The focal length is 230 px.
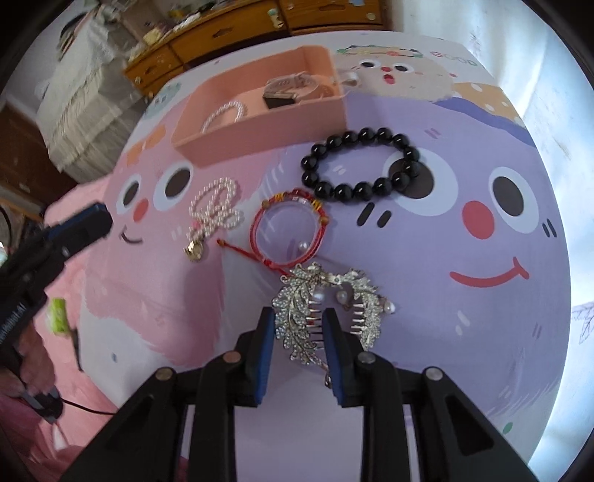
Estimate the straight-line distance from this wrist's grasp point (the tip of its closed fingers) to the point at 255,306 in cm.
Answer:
5.3

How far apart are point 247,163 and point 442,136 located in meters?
0.20

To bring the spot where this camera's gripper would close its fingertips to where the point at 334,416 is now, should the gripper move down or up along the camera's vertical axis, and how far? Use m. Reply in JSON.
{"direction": "down", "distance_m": 0.081}

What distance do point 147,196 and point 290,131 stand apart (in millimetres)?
208

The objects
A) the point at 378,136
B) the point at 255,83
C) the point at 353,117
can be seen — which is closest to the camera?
the point at 378,136

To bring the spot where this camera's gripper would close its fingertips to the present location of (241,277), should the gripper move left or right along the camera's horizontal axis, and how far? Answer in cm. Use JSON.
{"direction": "left", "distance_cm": 4.7}

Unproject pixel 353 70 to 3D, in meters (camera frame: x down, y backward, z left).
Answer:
(-0.236, -0.212, -0.070)

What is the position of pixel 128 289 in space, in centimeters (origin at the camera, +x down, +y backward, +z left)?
(4.1, -21.7, 20.6)

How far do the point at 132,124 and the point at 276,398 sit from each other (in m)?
1.44

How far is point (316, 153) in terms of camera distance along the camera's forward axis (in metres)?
0.18

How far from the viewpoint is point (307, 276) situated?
15.8 centimetres

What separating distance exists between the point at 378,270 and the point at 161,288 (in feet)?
0.67

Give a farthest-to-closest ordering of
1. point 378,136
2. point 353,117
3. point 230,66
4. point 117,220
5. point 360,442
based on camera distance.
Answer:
point 230,66
point 117,220
point 353,117
point 378,136
point 360,442

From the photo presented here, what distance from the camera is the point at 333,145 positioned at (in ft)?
0.57

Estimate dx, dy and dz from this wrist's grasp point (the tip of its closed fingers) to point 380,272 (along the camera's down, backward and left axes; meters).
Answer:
(-0.024, -0.023, -0.056)

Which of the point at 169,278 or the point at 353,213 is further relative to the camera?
the point at 169,278

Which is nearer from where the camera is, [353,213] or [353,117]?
[353,213]

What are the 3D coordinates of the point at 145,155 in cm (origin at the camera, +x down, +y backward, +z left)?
(-16.3, -28.1, 24.8)

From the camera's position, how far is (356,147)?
18.1 cm

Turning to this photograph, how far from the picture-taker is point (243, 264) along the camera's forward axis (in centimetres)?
18.1

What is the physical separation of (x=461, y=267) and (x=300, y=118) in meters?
0.17

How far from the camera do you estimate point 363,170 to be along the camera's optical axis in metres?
0.17

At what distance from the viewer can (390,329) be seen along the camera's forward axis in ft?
0.46

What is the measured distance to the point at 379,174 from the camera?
6.68 inches

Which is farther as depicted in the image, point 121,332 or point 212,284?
point 121,332

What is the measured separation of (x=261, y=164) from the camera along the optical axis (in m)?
0.20

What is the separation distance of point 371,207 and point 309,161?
6.3 centimetres
